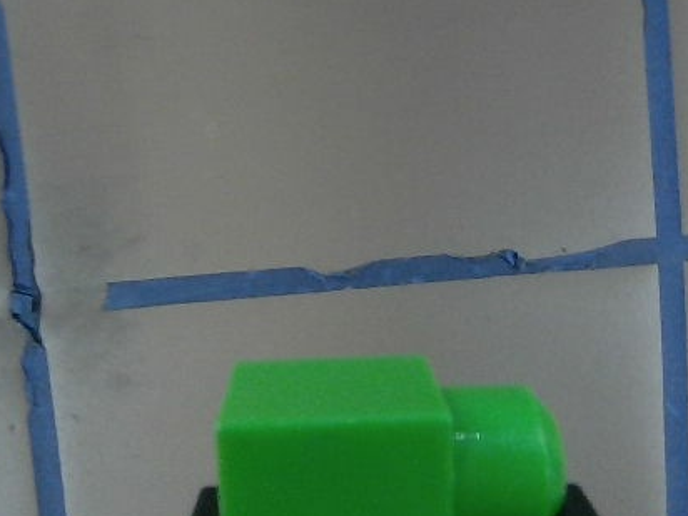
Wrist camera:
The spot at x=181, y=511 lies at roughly 11.5 in from the camera.
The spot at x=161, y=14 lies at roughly 10.7 in from the camera.
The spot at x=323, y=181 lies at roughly 11.1 in from the camera.
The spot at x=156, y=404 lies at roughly 11.3 in from the camera.
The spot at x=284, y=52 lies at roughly 10.9 in from the camera.
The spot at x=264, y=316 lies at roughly 11.3 in from the camera.
